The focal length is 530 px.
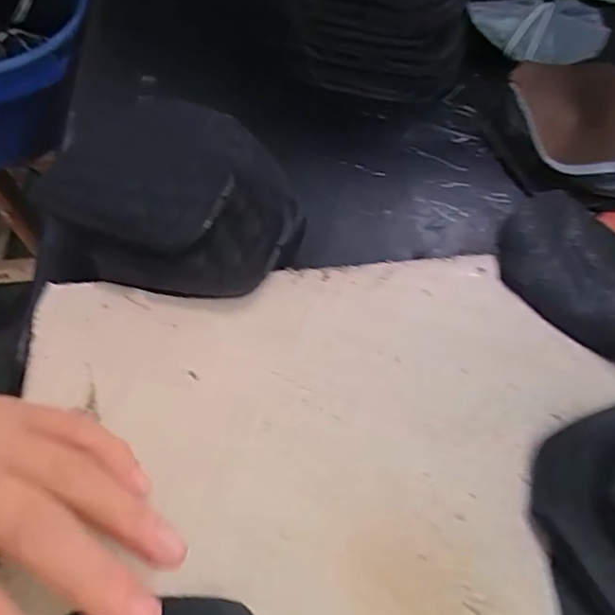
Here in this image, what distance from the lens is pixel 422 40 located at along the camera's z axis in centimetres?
35.5

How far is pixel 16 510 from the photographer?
165 millimetres

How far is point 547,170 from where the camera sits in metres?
0.34

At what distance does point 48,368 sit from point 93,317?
0.03 metres

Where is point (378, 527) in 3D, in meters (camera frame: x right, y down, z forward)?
(0.028, 0.087, 0.212)

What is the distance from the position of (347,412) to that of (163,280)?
0.11 metres

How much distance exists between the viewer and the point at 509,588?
0.20 m

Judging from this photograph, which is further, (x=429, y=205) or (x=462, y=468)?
(x=429, y=205)

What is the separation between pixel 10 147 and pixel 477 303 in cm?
45.1

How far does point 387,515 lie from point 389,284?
0.373 feet

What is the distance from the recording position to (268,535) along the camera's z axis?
0.681ft

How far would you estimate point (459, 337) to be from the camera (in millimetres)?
260

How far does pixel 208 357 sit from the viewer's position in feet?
0.81

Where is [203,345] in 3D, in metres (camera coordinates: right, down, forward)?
(-0.048, 0.018, 0.249)

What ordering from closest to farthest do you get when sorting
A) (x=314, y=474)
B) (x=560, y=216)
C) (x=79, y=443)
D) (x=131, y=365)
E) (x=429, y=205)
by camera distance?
(x=79, y=443), (x=314, y=474), (x=131, y=365), (x=560, y=216), (x=429, y=205)

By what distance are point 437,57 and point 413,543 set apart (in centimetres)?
31.3

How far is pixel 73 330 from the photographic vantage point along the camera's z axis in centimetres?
25.1

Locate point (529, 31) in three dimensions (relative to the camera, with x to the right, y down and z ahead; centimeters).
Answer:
(17.0, -21.2, 40.5)

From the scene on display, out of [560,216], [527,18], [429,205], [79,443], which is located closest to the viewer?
[79,443]

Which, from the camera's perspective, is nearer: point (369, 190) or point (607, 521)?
point (607, 521)

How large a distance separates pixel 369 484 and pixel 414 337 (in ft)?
0.24

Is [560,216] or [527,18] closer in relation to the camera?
[560,216]

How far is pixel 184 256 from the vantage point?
0.26 m
